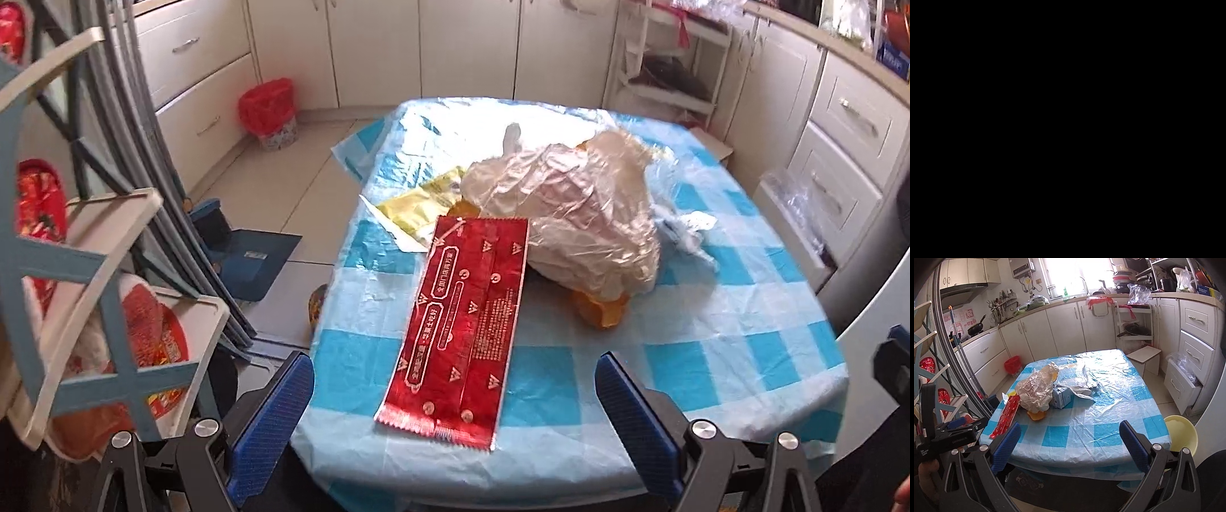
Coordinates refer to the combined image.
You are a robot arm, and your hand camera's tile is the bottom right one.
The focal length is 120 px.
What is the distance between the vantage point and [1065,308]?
111.0cm

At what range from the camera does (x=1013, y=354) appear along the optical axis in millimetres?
1552

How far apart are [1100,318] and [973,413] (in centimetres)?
138.5

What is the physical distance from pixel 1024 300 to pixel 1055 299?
54.6 centimetres

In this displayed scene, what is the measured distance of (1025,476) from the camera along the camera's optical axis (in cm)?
52.4

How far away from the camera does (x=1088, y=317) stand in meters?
1.135

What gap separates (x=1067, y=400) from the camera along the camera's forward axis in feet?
1.047

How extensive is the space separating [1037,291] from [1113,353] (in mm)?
1764

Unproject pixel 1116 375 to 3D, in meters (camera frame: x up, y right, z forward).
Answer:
(0.047, 0.157, 0.378)

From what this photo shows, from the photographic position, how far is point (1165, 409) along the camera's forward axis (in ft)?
2.137

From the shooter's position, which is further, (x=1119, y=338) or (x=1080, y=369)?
(x=1119, y=338)

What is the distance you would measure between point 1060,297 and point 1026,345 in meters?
0.926

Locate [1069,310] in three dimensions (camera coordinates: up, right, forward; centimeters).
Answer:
(86.2, -0.7, 111.8)

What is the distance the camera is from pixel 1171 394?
0.622 metres

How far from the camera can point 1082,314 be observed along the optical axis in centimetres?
112.6

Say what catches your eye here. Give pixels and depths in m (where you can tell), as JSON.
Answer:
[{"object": "small white stool", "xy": [1145, 357], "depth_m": 0.753}, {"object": "red-lined bin", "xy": [1013, 366], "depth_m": 1.438}, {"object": "crumpled clear bag", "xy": [1036, 389]}, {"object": "long red wrapper", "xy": [1006, 414], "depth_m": 0.312}, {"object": "small blue-white carton", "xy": [1061, 397], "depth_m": 0.300}, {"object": "yellow stool", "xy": [1181, 434]}]

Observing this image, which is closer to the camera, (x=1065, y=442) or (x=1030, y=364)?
(x=1065, y=442)
